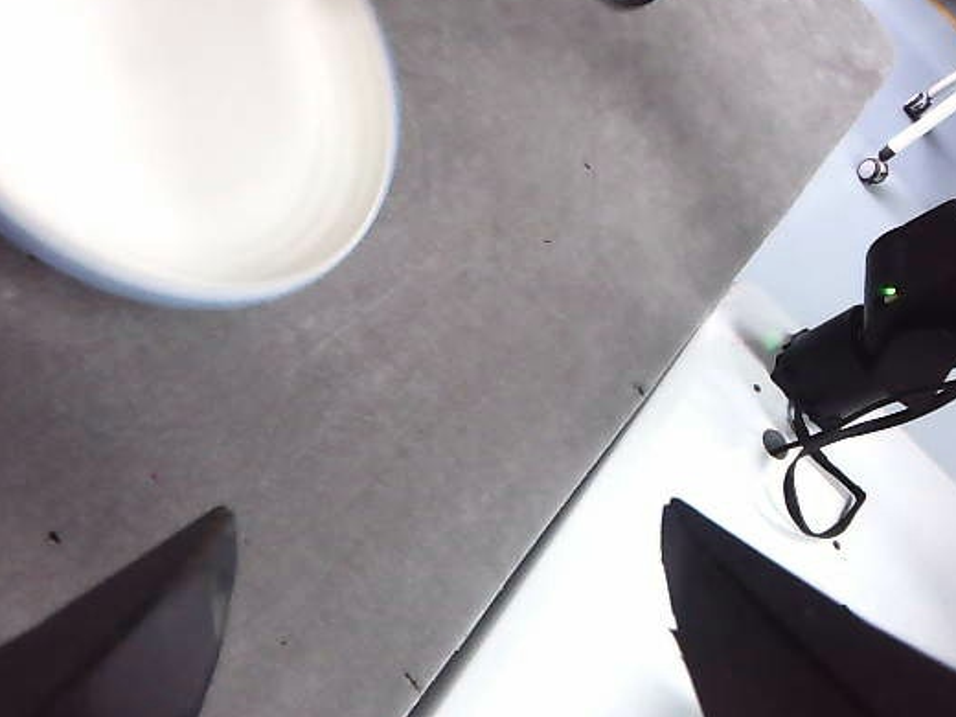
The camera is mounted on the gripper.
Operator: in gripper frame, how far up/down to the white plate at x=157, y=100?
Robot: It's 3.8 cm up.
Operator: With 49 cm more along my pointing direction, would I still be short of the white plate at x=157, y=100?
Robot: no
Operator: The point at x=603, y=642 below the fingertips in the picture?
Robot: Yes.
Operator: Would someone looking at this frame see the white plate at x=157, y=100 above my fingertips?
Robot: Yes.
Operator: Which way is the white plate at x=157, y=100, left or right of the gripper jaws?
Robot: Pretty sure it's left.
